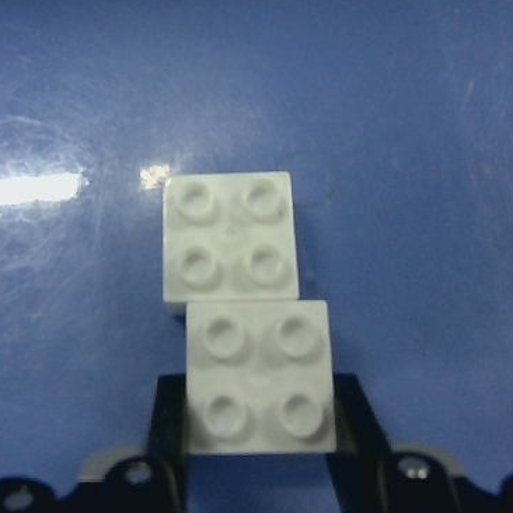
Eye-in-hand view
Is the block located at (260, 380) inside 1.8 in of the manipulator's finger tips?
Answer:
Yep
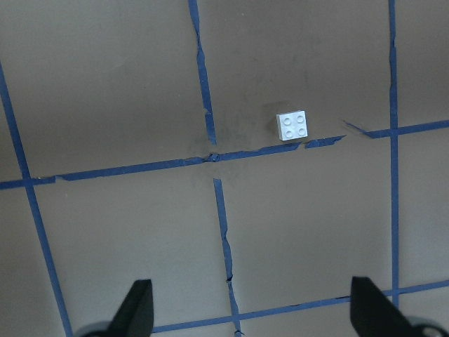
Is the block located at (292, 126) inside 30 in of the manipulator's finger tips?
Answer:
Yep
